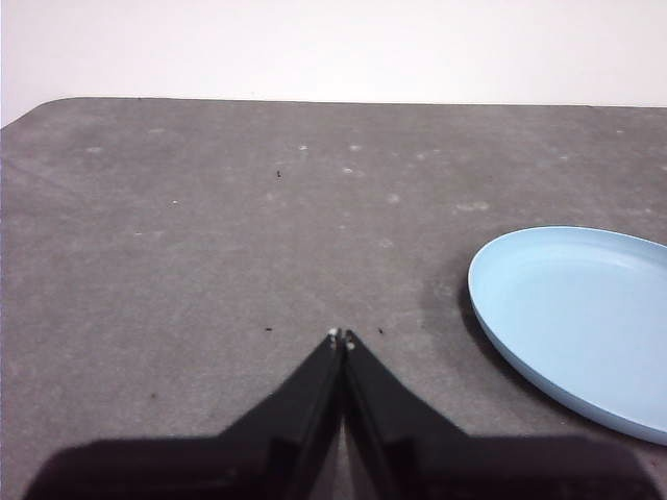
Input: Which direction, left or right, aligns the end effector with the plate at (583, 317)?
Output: right
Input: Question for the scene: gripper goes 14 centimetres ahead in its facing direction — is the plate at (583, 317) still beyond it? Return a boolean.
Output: True
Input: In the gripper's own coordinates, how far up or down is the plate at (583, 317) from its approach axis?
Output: Down by 8.7 centimetres
